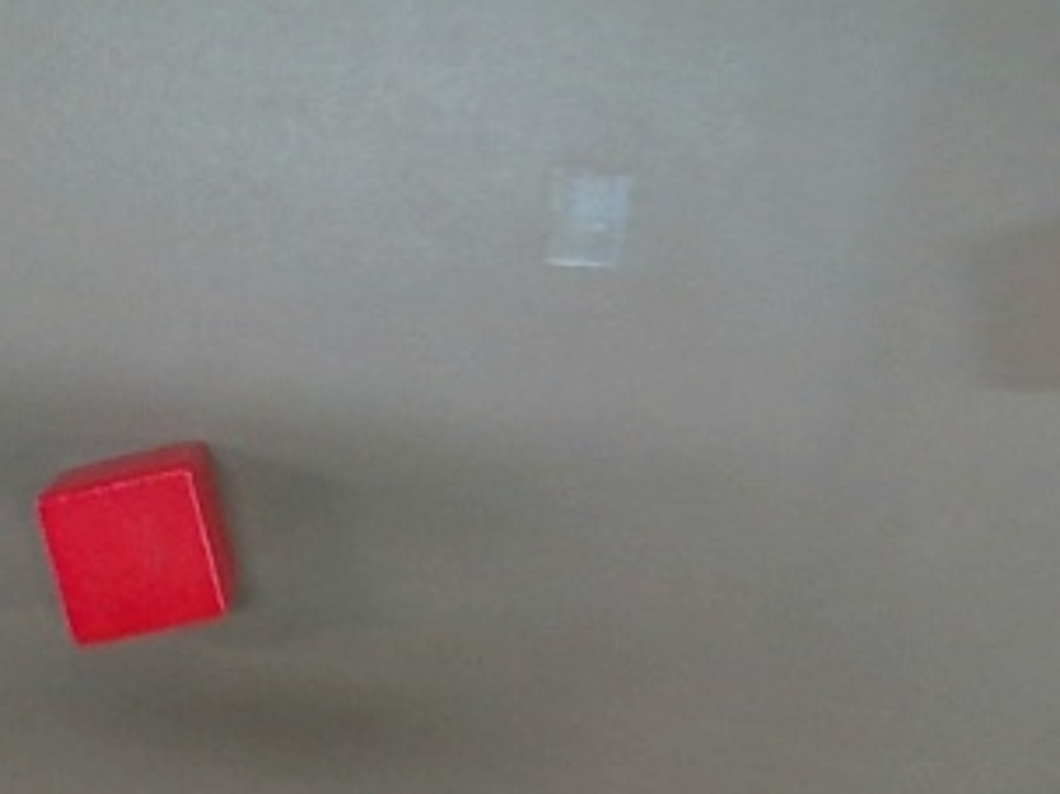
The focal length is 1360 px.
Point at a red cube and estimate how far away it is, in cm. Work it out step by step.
Pixel: (138, 547)
Edge pixels: (118, 460), (161, 630)
Apparent size = sqrt((161 - 118)**2 + (630 - 460)**2) = 175 px
Physical size ~ 5.4 cm
Distance = focal length * physical size / apparent size = 1360 * 5.4 / 175 = 42.0 cm
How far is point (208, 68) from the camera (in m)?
0.426
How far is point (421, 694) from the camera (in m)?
0.475
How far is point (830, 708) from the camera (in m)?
0.477
